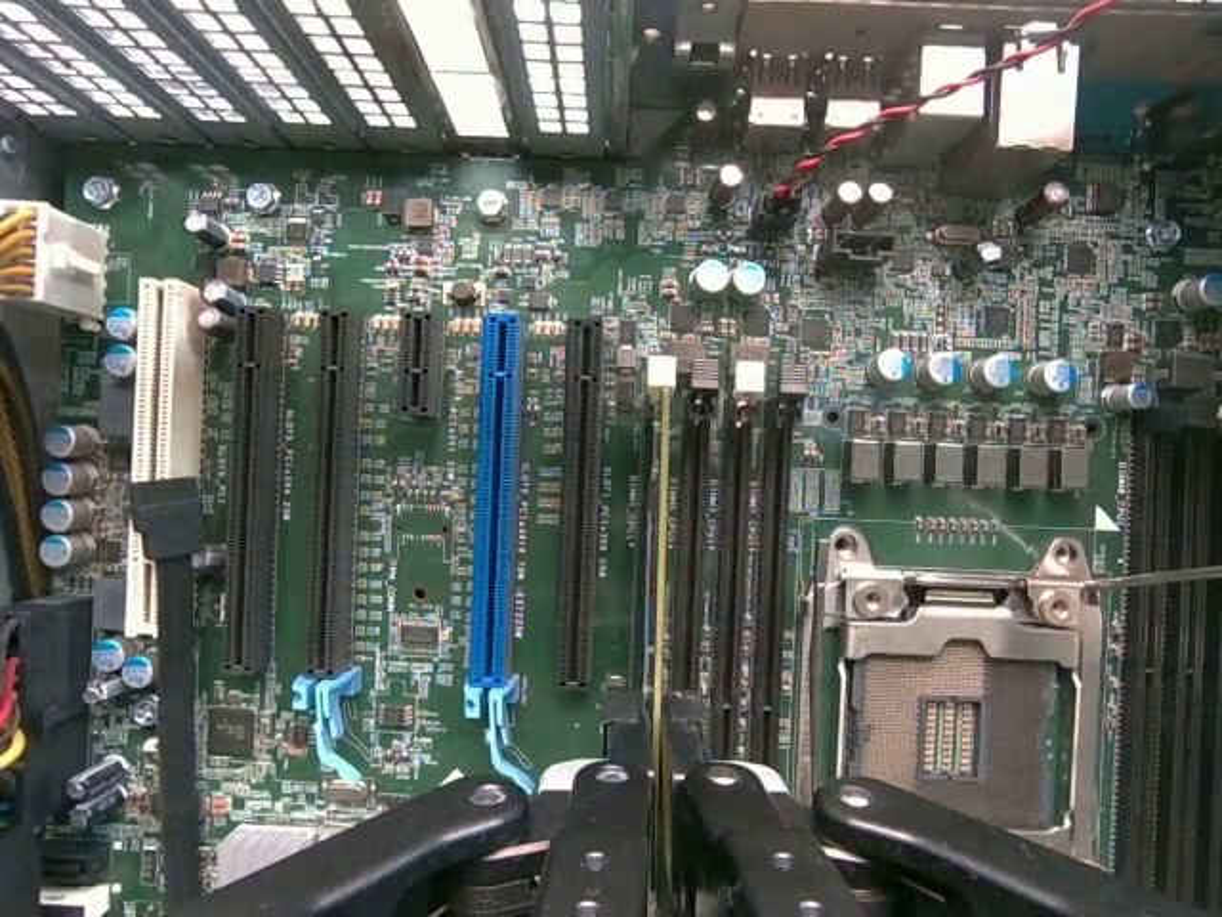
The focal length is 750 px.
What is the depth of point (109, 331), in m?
0.185
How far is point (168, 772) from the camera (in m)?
0.183
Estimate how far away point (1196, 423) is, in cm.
17.3
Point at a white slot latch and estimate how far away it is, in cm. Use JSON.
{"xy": [663, 373], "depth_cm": 17.2}
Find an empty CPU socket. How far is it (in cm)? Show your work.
Location: (949, 709)
Edges: (839, 686), (1102, 700)
Apparent size = sqrt((1102 - 839)^2 + (700 - 686)^2) = 263 px
Physical size: about 6.8 cm
Distance from the camera = focal length * physical size / apparent size = 750 * 6.8 / 263 = 19.4 cm
